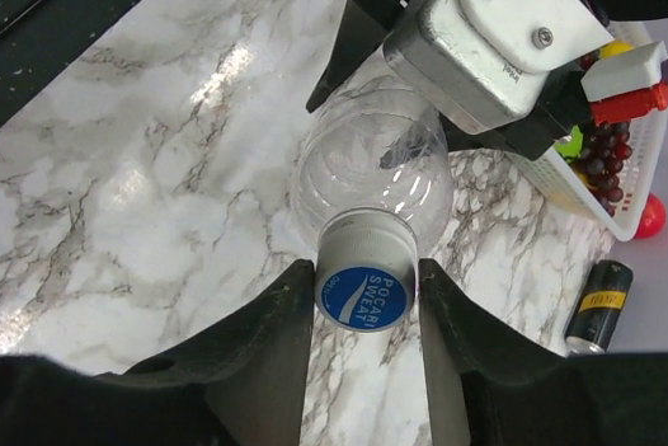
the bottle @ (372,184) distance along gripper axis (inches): 1.2
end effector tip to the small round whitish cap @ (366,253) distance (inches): 0.7
